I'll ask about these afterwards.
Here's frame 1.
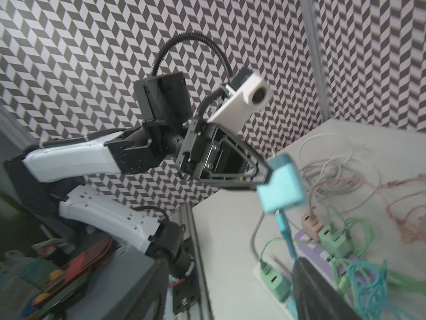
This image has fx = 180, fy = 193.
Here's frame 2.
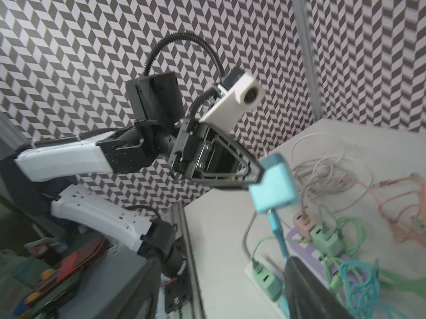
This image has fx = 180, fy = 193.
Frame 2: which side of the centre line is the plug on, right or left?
right
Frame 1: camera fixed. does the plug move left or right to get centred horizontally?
left
